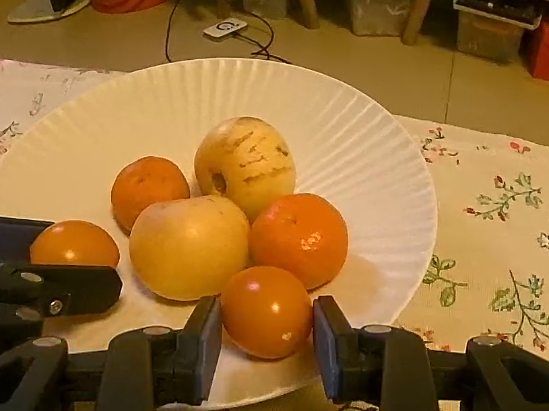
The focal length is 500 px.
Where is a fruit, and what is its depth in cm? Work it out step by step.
Pixel: (186, 247)
Edge pixels: (130, 258), (247, 241)
Apparent span = √((247 − 130)² + (258 − 241)²) = 118 px
Physical span ≈ 4.7 cm
Distance = focal length × physical span / apparent span = 500 × 4.7 / 118 = 19.9 cm
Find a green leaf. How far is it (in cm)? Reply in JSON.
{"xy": [504, 299], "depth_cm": 20.4}
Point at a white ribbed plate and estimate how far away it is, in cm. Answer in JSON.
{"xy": [354, 157], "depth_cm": 24.3}
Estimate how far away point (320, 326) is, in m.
0.127
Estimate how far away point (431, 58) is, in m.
0.988
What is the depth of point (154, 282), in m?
0.192
